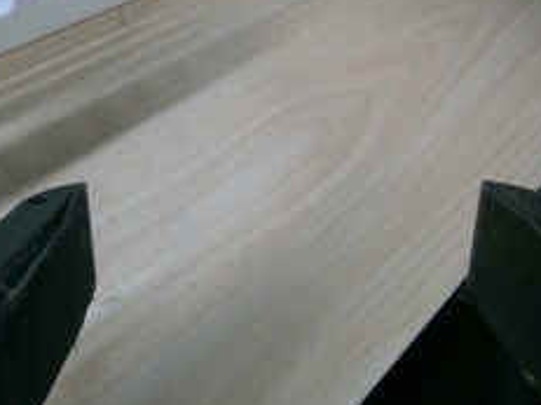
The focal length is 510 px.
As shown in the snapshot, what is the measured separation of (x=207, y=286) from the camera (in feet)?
0.420

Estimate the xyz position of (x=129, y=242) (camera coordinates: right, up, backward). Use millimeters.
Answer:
(-36, -10, -128)

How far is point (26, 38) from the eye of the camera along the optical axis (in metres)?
0.145

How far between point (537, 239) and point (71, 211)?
0.073m

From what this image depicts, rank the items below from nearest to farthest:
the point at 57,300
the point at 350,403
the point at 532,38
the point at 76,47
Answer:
the point at 57,300, the point at 350,403, the point at 76,47, the point at 532,38

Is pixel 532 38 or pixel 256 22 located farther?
pixel 532 38

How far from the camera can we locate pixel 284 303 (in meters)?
0.131

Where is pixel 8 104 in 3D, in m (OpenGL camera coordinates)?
(-0.074, 0.028, -0.138)

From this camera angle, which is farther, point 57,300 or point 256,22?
point 256,22

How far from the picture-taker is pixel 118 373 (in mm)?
113

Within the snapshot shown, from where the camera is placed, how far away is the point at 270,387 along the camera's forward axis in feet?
0.394

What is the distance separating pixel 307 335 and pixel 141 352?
0.133ft

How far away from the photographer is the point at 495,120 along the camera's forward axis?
18.8 centimetres

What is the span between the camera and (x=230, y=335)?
12.4 centimetres

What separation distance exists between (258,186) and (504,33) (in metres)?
0.140

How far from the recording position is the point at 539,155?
0.606ft

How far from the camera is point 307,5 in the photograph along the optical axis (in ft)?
0.629

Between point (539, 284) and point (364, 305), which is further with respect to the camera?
point (364, 305)

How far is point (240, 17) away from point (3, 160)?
9.5cm

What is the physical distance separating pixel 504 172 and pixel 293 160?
7.6cm

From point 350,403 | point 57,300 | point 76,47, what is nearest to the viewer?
point 57,300

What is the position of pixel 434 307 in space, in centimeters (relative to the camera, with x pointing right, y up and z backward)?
(4.4, -2.9, -14.3)
